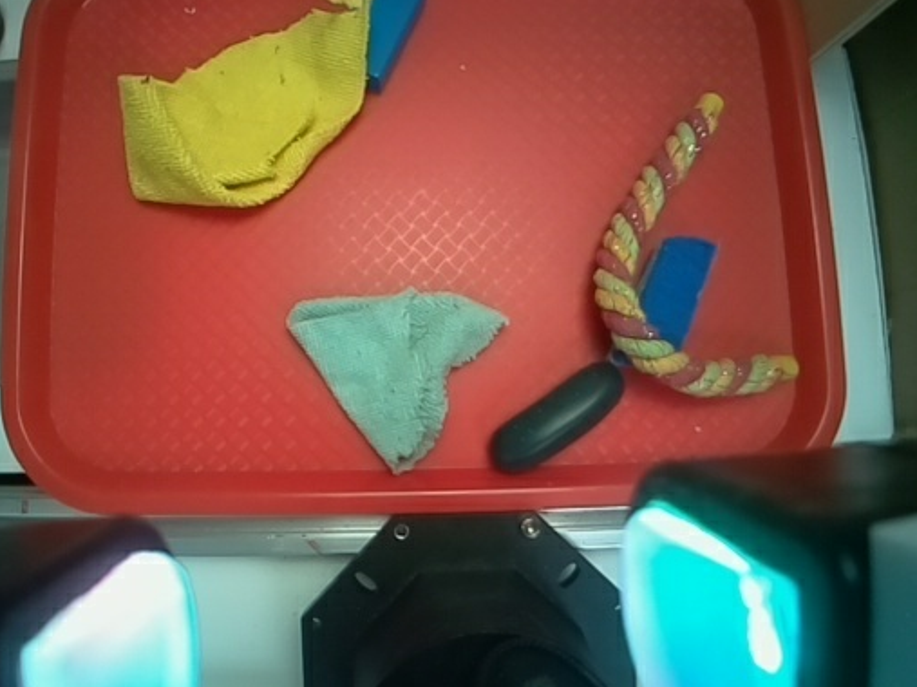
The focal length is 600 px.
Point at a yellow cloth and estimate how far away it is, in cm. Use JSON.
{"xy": [234, 127], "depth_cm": 28.8}
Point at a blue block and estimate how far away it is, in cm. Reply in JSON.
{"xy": [393, 24], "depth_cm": 29.1}
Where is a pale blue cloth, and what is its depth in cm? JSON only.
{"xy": [397, 362], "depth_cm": 27.5}
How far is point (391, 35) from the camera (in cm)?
29.1
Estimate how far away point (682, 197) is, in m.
0.296
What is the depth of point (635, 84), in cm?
30.1
